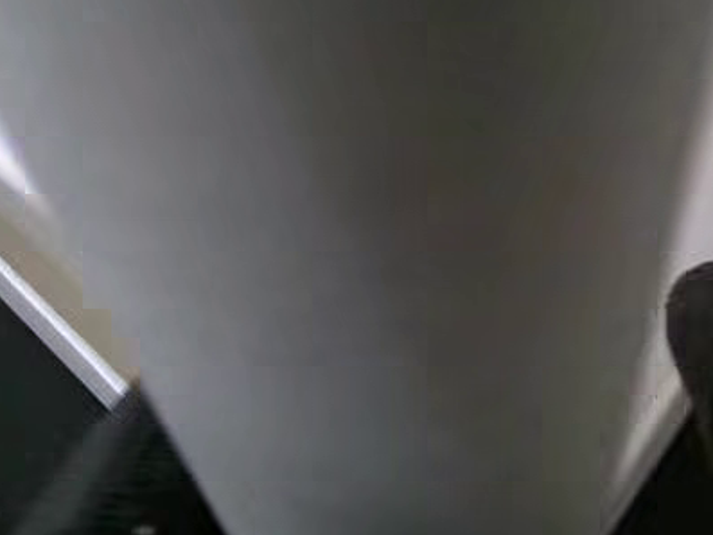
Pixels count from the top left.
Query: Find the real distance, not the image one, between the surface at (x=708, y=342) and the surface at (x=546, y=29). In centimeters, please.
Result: 5.1 centimeters.
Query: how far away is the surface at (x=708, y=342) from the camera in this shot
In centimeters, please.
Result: 7.9 centimeters.
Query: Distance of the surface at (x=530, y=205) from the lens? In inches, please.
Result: 2.0 inches.
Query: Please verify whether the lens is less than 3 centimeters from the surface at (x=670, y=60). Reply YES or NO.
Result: NO.
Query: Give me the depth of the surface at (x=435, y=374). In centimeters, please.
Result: 5.8 centimeters.
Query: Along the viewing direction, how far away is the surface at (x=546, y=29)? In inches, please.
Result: 1.7 inches.
